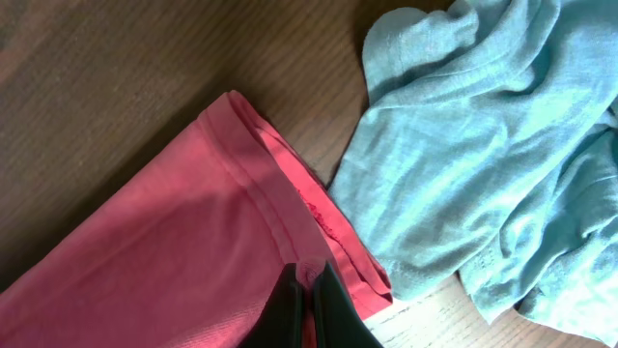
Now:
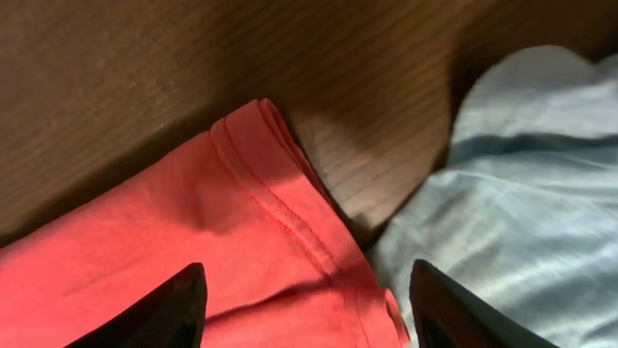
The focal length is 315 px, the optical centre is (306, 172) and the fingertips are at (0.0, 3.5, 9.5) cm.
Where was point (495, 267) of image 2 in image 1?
[425, 175]
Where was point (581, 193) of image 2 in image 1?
[448, 98]
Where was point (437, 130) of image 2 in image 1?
[356, 84]
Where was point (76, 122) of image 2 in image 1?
[105, 134]
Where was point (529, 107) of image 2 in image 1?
[392, 48]
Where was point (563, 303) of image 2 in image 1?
[480, 189]
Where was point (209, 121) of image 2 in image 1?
[194, 114]
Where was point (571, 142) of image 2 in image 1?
[433, 66]
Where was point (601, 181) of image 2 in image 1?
[450, 84]
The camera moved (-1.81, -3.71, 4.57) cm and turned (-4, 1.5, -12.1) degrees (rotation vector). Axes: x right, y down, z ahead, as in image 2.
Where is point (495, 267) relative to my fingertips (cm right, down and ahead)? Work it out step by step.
In image 1: (425, 175)
Lens distortion: small
Corrected for the turn = (425, 175) rotated by (4, -1.5, 12.1) degrees = (415, 177)
Shift in y = 177 - 267 = -90 px
Pixels from centre = 177 - 172 = 5 px
Depth = (focal length × move down - pixels from centre × move ahead) / shift = (315 × (-3.71) - 5 × 4.57) / (-90) = (-1168.65 - 22.85) / (-90) = -1191.5 / (-90) = 13.2 cm
Right of the camera ≈ 8.1 cm
Down from the camera ≈ 4.0 cm
Offset = (right, down, depth) - fingertips = (8.1, 4.0, 13.2) - (0.0, 3.5, 9.5) = (8.1, 0.5, 3.7) cm
Would the fingertips close on that exact spot? no
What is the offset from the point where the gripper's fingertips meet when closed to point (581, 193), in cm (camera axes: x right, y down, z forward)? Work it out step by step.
In image 1: (448, 98)
Lens distortion: small
Corrected for the turn = (448, 98) rotated by (4, -1.5, 12.1) degrees = (455, 107)
Shift in x = 455 - 581 = -126 px
Pixels from centre = 455 - 306 = 149 px
Depth = (focal length × move right - pixels from centre × move ahead) / shift = (315 × (-1.81) - 149 × 4.57) / (-126) = (-570.15 - 680.93) / (-126) = -1251.08 / (-126) = 9.9 cm
Right of the camera = (x - centre x) × depth / focal length = (581 - 306) × 9.9 / 315 = 8.6 cm
Down from the camera = (y - centre y) × depth / focal length = (193 - 172) × 9.9 / 315 = 0.7 cm
Offset = (right, down, depth) - fingertips = (8.6, 0.7, 9.9) - (0.0, 3.5, 9.5) = (8.6, -2.8, 0.4) cm
Would the fingertips close on that exact spot? no
